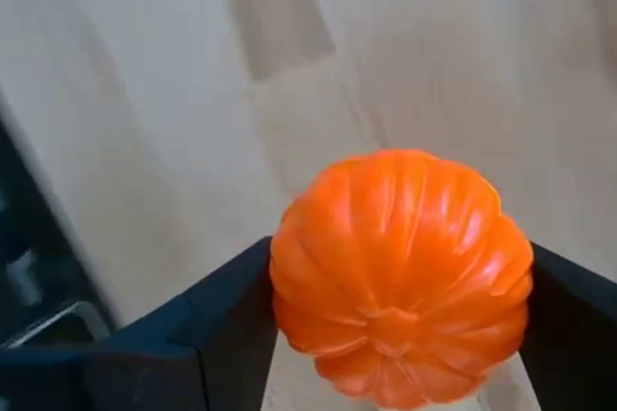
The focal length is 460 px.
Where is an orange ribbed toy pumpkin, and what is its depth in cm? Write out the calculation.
Position in the image: (397, 274)
Edge pixels: (310, 187), (496, 366)
Span in pixels = √((496 - 310)² + (366 - 187)²) = 258 px
Physical span ≈ 4.7 cm
Depth = focal length · physical span / span in pixels = 460 · 4.7 / 258 = 8.4 cm
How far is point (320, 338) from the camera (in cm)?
8.2
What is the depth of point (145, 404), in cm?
4.7
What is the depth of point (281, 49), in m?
0.167
